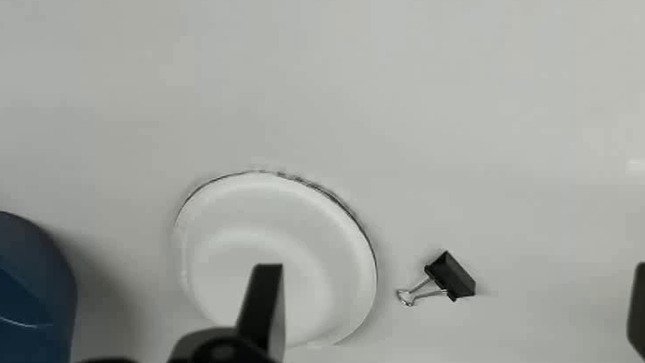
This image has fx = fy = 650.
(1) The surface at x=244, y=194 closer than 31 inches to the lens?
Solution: yes
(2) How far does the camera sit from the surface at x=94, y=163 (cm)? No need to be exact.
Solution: 47 centimeters
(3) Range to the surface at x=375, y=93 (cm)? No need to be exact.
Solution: 39 centimeters
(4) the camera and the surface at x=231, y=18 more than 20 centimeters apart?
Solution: yes
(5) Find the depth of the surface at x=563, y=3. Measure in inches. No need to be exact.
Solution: 13 inches
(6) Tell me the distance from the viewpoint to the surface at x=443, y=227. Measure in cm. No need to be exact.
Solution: 43 centimeters
